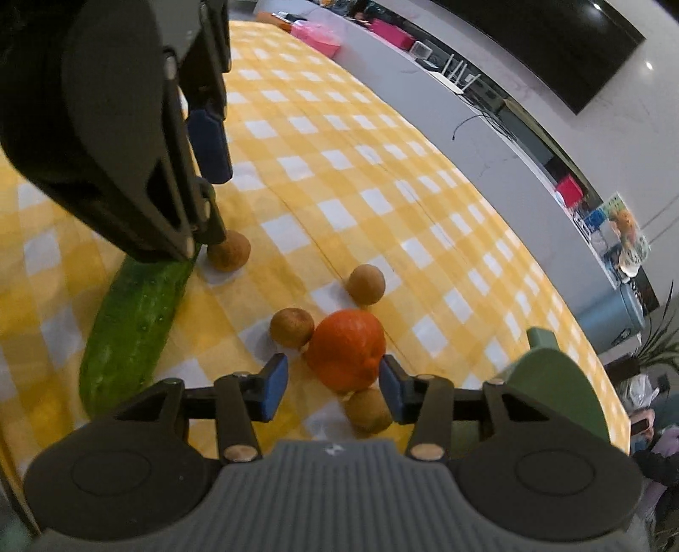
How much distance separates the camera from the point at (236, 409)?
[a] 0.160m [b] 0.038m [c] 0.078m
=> [c] 0.078m
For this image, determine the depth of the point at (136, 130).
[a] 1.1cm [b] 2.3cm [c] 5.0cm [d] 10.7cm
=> [c] 5.0cm
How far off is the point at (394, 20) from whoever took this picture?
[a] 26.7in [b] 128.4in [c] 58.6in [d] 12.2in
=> [c] 58.6in
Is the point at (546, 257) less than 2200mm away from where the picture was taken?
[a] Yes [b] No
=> [a] Yes
